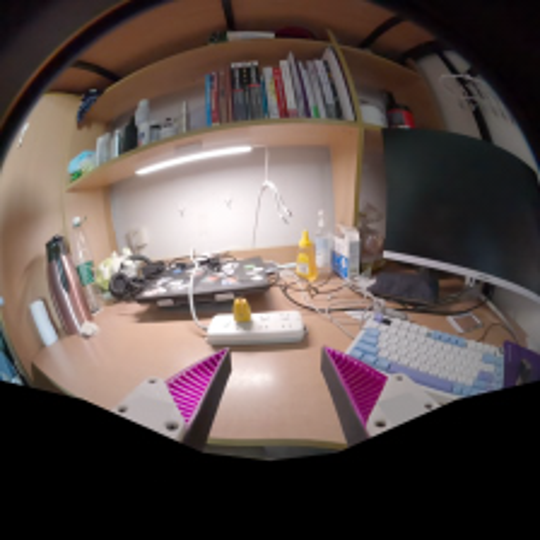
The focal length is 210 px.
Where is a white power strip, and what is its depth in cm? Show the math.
Location: (256, 329)
Endpoints: (208, 331), (304, 326)
Apparent size = sqrt((304 - 208)^2 + (331 - 326)^2) = 96 px
Physical size ≈ 17.8 cm
Depth = focal length * physical size / apparent size = 210 * 17.8 / 96 = 38.9 cm
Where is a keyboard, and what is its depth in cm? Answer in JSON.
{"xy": [439, 355], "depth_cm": 22.1}
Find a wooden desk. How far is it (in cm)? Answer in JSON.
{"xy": [145, 362], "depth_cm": 31.9}
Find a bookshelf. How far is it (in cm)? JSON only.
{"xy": [254, 97], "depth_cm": 43.5}
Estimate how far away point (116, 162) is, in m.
0.432
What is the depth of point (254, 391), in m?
0.269
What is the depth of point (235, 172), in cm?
81.8
